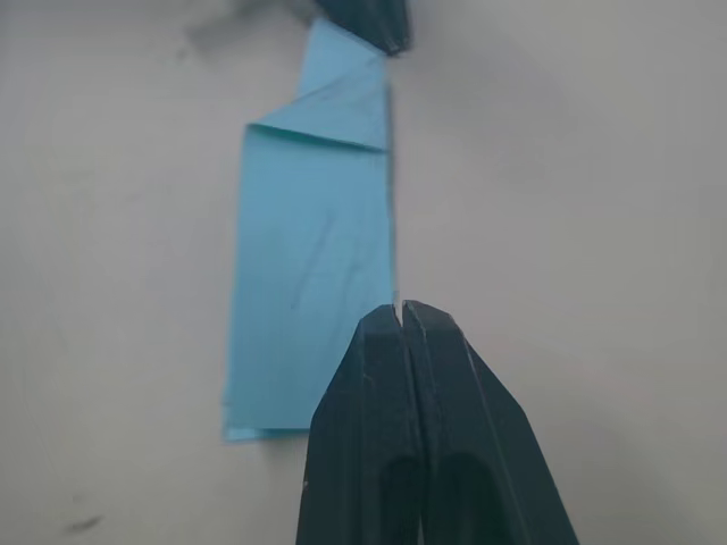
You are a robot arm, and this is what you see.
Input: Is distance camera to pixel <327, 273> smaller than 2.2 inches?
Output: Nope
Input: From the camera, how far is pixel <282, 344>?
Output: Pixel <282, 344> sits about 4.2 inches away.
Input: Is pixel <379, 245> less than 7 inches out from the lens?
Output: Yep
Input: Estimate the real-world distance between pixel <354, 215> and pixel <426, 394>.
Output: Roughly 2.7 inches.
